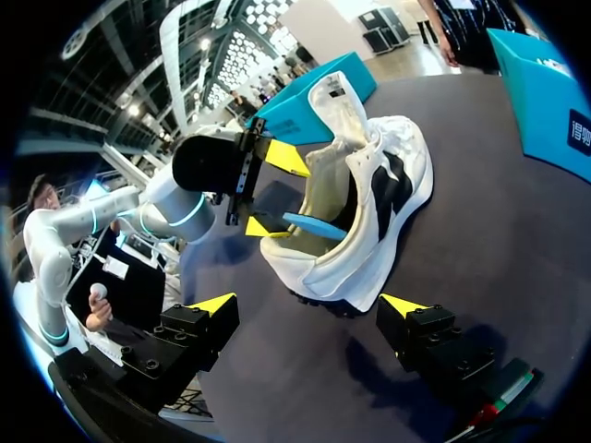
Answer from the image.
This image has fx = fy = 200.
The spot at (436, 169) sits 219 millimeters from the camera.
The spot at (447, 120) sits 241 millimeters from the camera.
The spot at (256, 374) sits 222 millimeters from the camera.
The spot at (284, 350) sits 221 millimeters from the camera.
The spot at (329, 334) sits 201 millimeters from the camera.
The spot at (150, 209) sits 283 millimeters from the camera.
